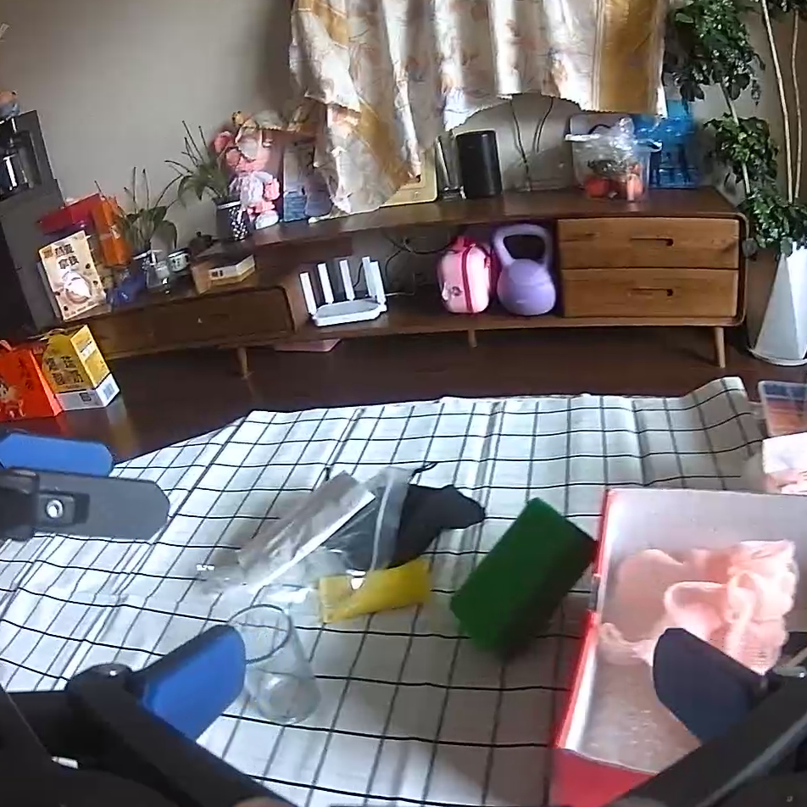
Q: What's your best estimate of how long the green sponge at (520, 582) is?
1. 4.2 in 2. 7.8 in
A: 1. 4.2 in
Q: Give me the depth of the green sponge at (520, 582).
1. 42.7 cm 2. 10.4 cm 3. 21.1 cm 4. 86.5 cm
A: 1. 42.7 cm
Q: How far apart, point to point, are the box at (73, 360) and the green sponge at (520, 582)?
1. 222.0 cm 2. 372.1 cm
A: 1. 222.0 cm
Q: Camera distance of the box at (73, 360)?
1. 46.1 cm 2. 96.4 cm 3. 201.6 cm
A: 3. 201.6 cm
